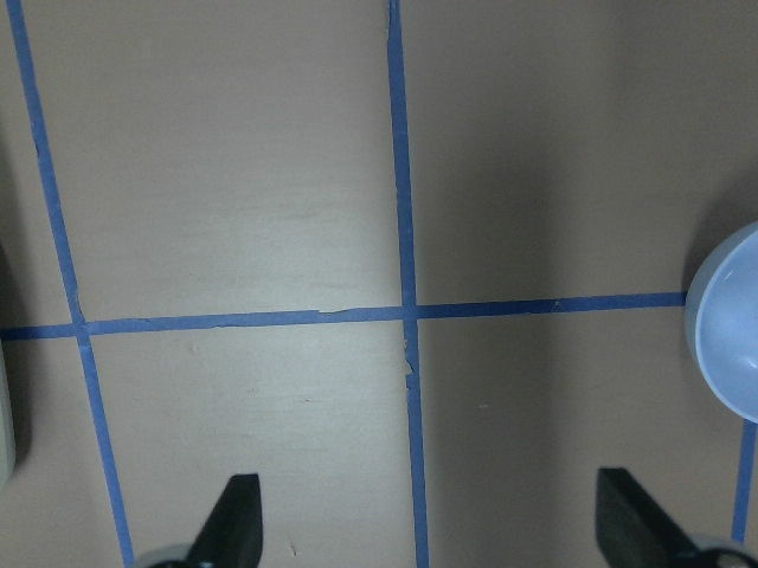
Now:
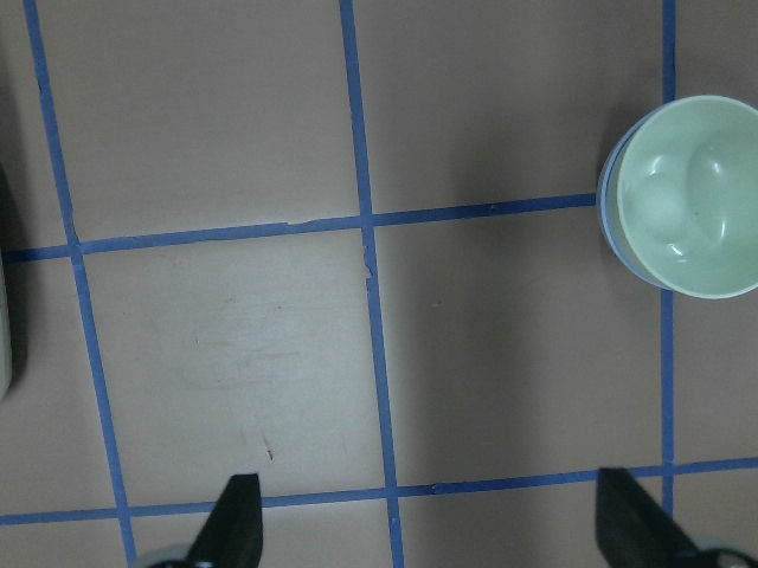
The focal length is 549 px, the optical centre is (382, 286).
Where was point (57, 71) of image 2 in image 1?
[56, 131]
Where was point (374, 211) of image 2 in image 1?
[419, 302]
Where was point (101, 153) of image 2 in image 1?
[108, 225]
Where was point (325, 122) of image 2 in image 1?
[365, 200]
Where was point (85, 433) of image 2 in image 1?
[95, 518]
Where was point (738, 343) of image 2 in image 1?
out of view
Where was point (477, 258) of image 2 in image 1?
[536, 358]
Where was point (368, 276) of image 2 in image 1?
[409, 372]
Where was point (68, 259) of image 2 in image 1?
[73, 339]
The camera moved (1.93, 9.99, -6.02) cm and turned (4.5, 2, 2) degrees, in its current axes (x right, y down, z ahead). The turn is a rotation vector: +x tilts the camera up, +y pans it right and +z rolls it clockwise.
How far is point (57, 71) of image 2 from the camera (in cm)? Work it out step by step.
Same point in image 1: (56, 131)
Lens distortion: small
Corrected for the turn = (56, 131) rotated by (-4.5, -2, -2) degrees = (31, 186)
Parallax in y = 186 - 71 = 115 px
Pixels from centre = 186 - 286 = -100 px
Depth = (focal length · move down - pixels from centre · move ahead) / parallax = (549 · 9.99 - (-100) · (-6.02)) / 115 = (5484.51 - 602) / 115 = 4882.51 / 115 = 42.5 cm
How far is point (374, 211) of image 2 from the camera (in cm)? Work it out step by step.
Same point in image 1: (419, 302)
Lens distortion: small
Corrected for the turn = (419, 302) rotated by (-4.5, -2, -2) degrees = (401, 344)
Parallax in y = 344 - 211 = 133 px
Pixels from centre = 344 - 286 = 58 px
Depth = (focal length · move down - pixels from centre · move ahead) / parallax = (549 · 9.99 - 58 · (-6.02)) / 133 = (5484.51 - (-349.16)) / 133 = 5833.67 / 133 = 43.9 cm
